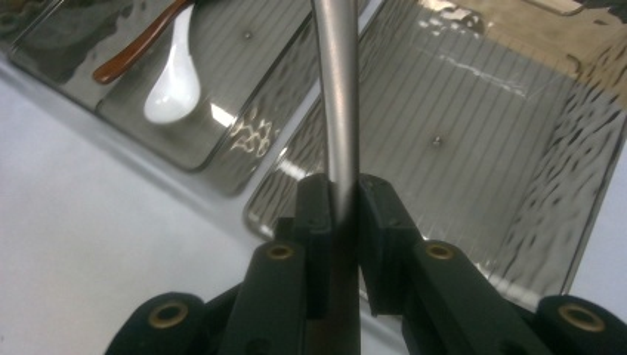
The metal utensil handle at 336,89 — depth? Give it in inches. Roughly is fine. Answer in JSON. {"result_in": 3}
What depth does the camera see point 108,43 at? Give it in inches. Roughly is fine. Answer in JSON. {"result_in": 10}
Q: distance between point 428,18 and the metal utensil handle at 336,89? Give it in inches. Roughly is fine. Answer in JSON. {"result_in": 10}
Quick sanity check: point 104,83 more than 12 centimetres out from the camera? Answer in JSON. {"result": true}
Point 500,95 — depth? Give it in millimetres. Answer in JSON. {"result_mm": 259}
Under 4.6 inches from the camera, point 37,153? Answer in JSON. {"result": false}
